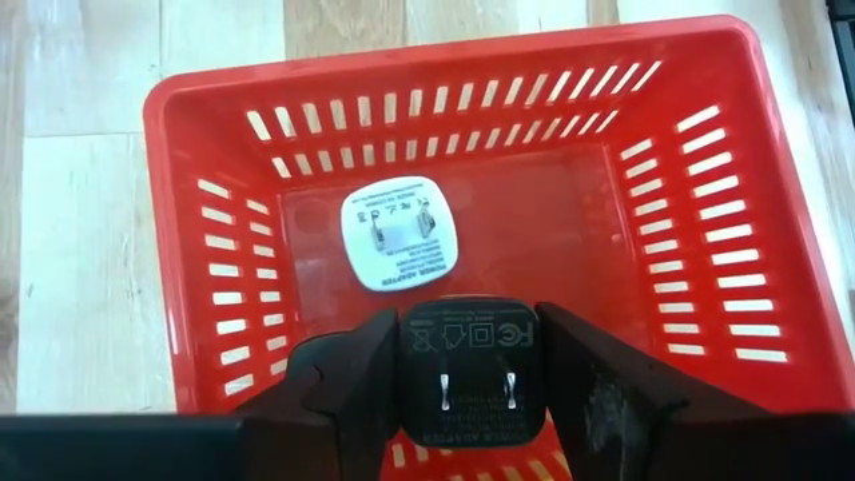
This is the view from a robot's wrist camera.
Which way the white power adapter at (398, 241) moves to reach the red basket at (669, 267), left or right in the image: right.
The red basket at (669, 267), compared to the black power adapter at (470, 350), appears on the right side in the image.
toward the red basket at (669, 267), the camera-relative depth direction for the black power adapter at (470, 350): farther
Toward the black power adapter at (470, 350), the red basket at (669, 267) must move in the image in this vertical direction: down.
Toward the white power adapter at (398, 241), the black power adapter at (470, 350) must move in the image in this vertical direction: up.
